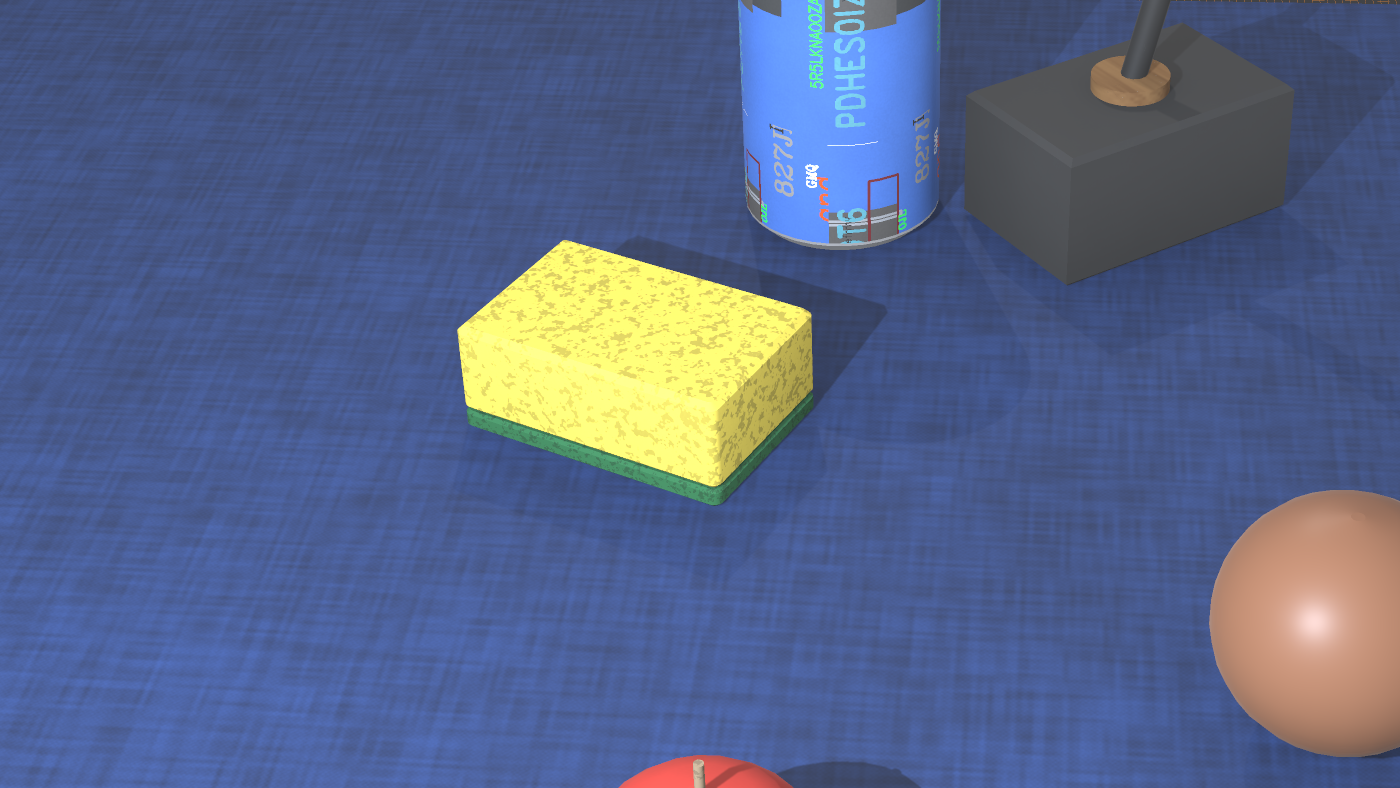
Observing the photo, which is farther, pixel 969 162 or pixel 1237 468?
pixel 969 162

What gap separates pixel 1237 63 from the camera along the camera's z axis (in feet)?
2.848

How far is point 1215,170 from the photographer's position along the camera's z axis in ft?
2.805

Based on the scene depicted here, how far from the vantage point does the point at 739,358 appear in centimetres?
75.8

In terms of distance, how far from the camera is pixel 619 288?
792 mm

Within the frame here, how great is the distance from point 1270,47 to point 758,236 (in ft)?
0.751

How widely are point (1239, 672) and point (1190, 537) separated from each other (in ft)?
0.330

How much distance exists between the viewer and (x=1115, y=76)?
85.4 cm

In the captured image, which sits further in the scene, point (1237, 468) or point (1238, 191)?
point (1238, 191)

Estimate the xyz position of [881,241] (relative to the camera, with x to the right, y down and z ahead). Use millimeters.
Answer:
(60, -51, 869)

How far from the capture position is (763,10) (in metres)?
0.830

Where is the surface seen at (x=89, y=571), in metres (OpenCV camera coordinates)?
(-0.175, 0.051, 0.748)

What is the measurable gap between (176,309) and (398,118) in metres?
0.139

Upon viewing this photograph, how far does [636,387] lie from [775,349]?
44mm

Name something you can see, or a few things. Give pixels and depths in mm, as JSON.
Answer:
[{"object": "ball", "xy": [1315, 622], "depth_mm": 624}]

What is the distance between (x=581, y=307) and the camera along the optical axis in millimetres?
784

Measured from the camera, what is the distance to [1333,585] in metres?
0.624

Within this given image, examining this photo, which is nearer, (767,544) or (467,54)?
(767,544)
